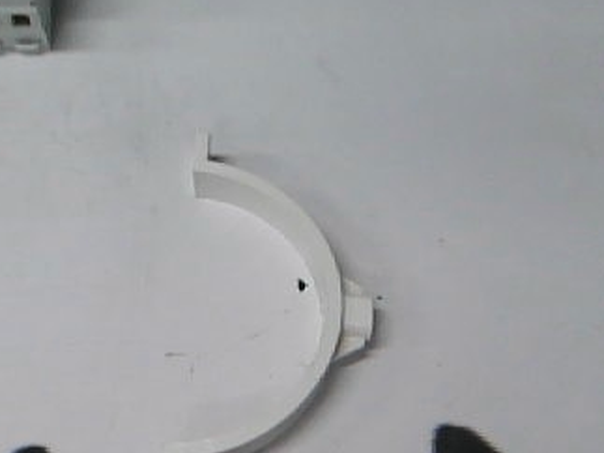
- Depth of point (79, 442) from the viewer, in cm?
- 32.7cm
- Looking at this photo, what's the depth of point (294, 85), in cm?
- 41.3cm
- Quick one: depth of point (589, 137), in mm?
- 407mm
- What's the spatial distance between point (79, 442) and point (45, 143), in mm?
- 133mm
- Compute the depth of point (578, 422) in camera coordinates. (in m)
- 0.345m
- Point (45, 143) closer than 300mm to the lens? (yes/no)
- No
